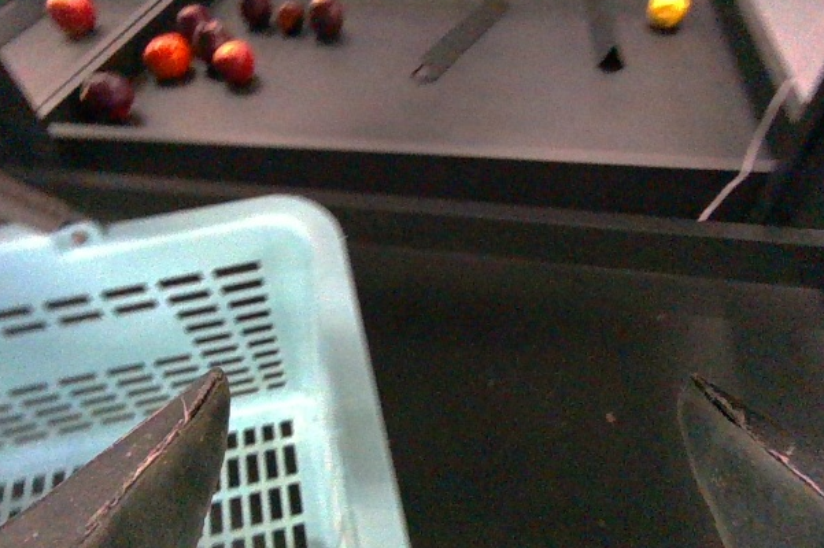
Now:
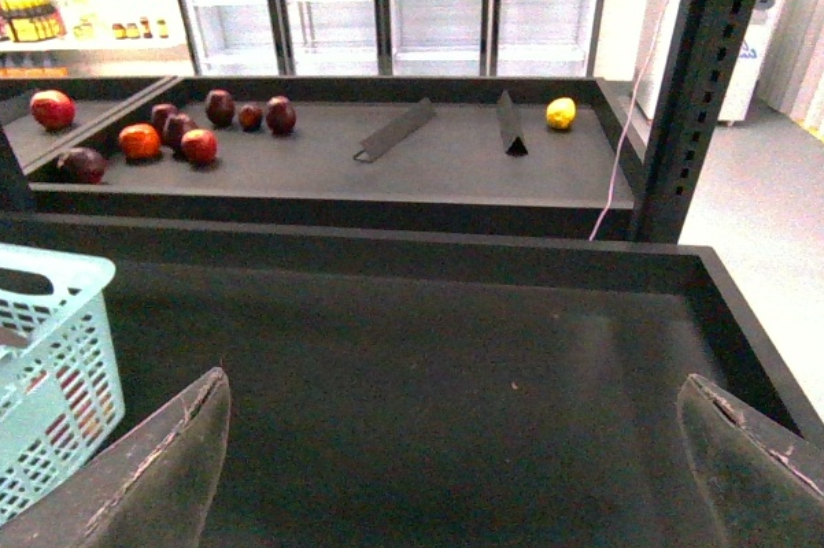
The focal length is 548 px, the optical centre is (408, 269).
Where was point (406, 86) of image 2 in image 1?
out of view
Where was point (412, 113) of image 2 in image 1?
[479, 9]
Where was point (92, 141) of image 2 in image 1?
[115, 62]
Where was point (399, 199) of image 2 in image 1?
[472, 152]
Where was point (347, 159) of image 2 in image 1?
[405, 76]
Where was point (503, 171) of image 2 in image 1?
[595, 96]
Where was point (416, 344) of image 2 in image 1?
[495, 352]
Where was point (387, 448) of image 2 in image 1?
[465, 499]
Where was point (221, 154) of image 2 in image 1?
[260, 70]
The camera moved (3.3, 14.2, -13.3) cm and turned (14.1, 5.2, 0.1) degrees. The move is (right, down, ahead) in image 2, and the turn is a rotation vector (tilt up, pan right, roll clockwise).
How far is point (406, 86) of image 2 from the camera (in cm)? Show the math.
Match in image 1: out of view, so can't triangulate
Depth by eye ≈ 149.5 cm
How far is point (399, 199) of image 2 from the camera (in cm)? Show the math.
Match in image 1: (472, 152)
Lens distortion: small
With the camera's turn undone = (472, 152) rotated by (-14.1, -5.2, -0.1) degrees = (421, 289)
Disparity in y = 289 − 199 = 90 px
Pixels from centre = 289 − 269 = 20 px
Depth = (focal length × move down − pixels from centre × move ahead) / disparity = (548 × 14.2 − 20 × (-13.3)) / 90 = (7781.6 − (-266)) / 90 = 8047.6 / 90 = 89.4 cm
